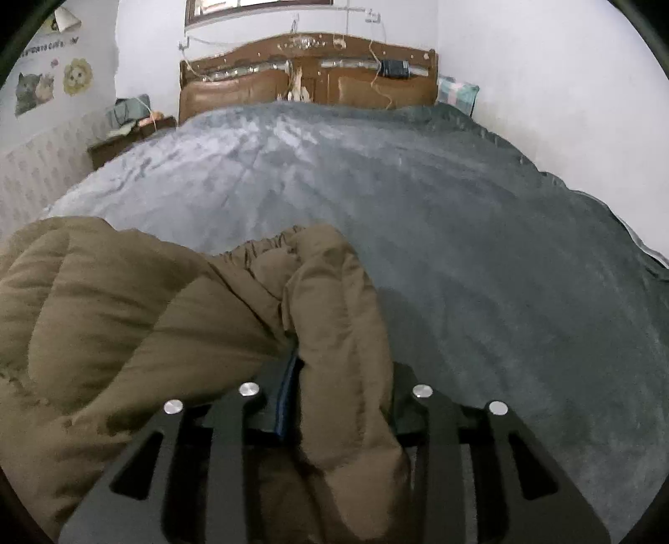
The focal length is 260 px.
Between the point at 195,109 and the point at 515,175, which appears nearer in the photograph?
the point at 515,175

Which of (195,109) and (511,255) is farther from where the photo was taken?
(195,109)

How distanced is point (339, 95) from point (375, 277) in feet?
5.155

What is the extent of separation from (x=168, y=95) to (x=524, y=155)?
7.198 ft

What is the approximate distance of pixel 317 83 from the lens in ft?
4.222

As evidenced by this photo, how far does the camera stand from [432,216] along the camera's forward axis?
0.323m

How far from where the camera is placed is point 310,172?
0.448 meters

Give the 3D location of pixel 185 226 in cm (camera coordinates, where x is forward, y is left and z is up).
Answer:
(30.0, 20.2, 6.7)

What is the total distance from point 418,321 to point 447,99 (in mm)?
1589

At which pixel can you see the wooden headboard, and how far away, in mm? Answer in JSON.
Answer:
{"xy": [309, 79], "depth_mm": 1270}

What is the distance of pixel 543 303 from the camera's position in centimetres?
20.1

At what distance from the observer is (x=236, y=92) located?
124.4 centimetres

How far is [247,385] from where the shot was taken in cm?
7.5

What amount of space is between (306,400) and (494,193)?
1.631 feet

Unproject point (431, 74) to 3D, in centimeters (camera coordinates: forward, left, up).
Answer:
(130.2, -66.6, 140.9)

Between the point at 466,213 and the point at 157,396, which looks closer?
the point at 157,396

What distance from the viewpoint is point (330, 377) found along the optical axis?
0.089m

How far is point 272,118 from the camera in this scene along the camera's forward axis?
0.978 metres
